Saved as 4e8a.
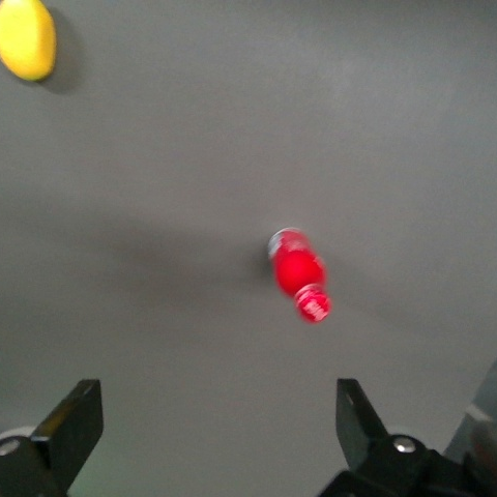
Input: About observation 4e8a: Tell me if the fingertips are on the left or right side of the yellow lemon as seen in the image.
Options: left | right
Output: right
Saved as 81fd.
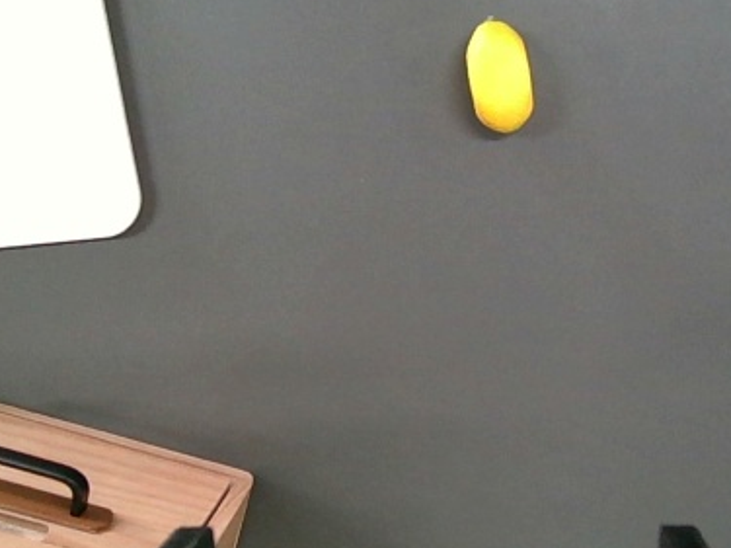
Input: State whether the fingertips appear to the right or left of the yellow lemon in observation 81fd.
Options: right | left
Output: left
